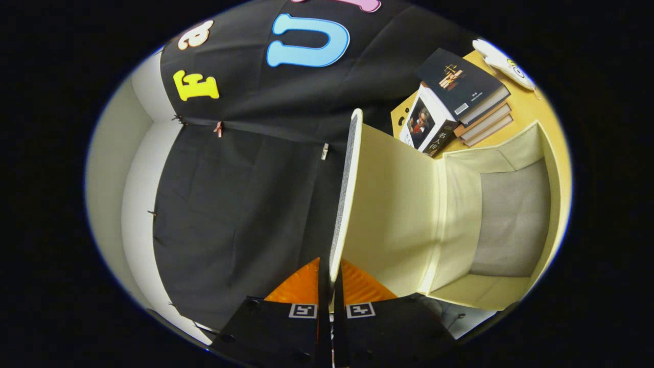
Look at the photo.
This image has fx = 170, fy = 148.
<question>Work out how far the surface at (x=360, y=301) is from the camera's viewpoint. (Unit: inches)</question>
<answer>2.8 in</answer>
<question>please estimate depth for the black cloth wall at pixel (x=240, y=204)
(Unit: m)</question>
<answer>0.800 m</answer>
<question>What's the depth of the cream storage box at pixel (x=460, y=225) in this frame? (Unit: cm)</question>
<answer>20.3 cm</answer>
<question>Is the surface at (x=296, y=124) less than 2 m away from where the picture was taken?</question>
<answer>yes</answer>
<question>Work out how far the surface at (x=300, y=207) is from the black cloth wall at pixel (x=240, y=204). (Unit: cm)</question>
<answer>33.1 cm</answer>
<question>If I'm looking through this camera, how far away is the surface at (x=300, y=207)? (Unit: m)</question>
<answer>0.883 m</answer>
